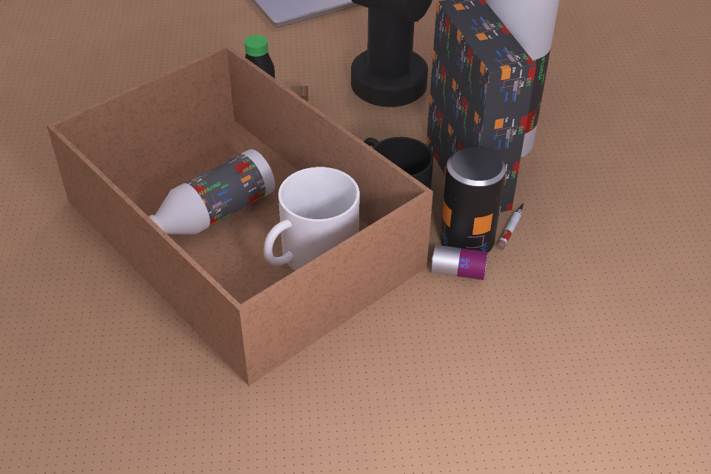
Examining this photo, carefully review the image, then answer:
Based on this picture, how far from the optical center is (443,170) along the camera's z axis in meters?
1.214

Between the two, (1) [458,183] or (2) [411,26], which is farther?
(2) [411,26]

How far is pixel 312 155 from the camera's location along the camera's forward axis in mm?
1166

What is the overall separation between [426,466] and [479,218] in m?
0.296

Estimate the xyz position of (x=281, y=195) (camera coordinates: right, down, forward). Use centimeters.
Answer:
(-8.4, -4.7, 104.7)

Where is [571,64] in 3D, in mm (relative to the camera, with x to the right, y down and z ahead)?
(324, -259, 1395)

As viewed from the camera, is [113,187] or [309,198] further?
[309,198]

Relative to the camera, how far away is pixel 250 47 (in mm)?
1185

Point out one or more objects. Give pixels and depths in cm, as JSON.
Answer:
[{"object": "box", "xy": [478, 88], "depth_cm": 103.8}, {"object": "can", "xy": [472, 199], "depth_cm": 103.4}]

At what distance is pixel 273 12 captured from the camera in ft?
4.837

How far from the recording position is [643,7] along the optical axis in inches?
59.62

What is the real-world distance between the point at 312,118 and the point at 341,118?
18.0 centimetres

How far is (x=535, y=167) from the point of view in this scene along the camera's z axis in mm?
1224

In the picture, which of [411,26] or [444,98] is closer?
[444,98]

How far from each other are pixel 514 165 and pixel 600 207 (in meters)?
0.141

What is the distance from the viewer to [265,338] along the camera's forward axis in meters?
0.942

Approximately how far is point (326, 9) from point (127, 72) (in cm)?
33.4

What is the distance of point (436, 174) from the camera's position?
1.213 m
